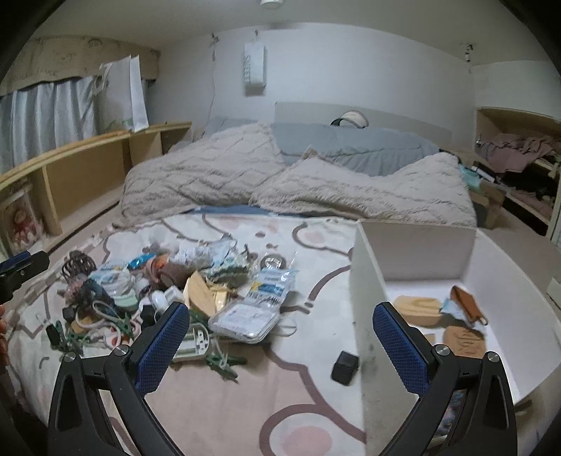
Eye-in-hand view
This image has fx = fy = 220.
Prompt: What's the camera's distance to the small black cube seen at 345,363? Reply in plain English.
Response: The small black cube seen at 345,363 has a depth from the camera of 0.205 m.

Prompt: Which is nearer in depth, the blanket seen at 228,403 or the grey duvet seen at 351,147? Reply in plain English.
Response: Between the blanket seen at 228,403 and the grey duvet seen at 351,147, the lens is nearest to the blanket.

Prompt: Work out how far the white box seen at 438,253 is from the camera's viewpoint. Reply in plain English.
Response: The camera is separated from the white box seen at 438,253 by 0.321 m.

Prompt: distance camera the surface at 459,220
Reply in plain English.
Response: The distance from the camera to the surface at 459,220 is 0.389 m.

